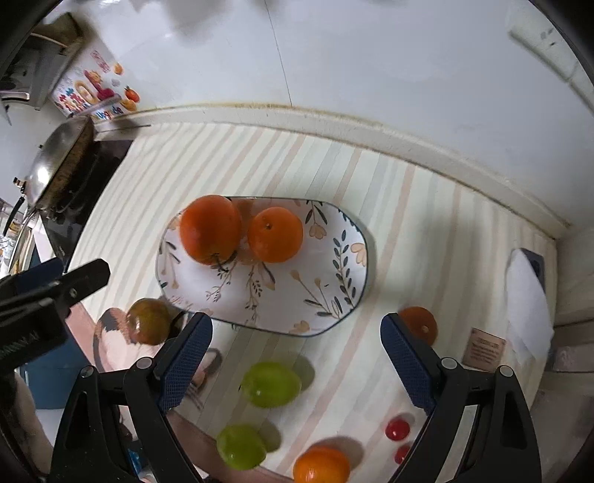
Question: Could you estimate how far point x=359, y=164 is from the camera? Tell me briefly.
Answer: Its depth is about 30.9 centimetres.

Question: Say whether point x=423, y=125 is located less than 11 centimetres from the camera that shot this. Yes or no?
Answer: no

Question: Would you say point x=352, y=431 sits under 42 centimetres away from the camera? Yes or no?
Answer: yes

Question: Estimate how far from the lens point x=414, y=184 is. Tell me briefly.
Answer: Its depth is about 28.6 centimetres.

Question: Point x=424, y=397 is how far from the camera? Tell me briefly.
Answer: It's roughly 6.1 centimetres from the lens.

Question: Could you tell me how far apart point x=406, y=202 and point x=414, y=184 really are? Tell me briefly.
Answer: Just about 3.5 centimetres.

Question: Estimate depth: point x=124, y=154. Tell me briefly.
Answer: Around 43.9 centimetres.

Question: Estimate the distance between the camera and point x=406, y=202. Tell me briefly.
Answer: About 28.0 centimetres.

